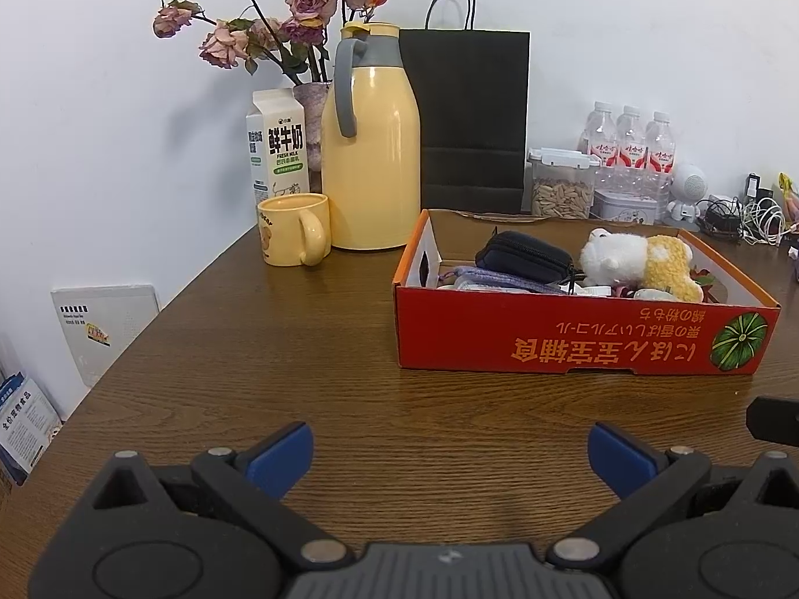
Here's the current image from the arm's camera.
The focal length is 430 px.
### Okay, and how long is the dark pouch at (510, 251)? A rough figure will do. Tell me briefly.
Roughly 3 inches.

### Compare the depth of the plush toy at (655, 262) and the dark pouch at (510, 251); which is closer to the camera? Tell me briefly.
Should be the dark pouch.

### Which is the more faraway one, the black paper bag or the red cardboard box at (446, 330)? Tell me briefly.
The more distant is the black paper bag.

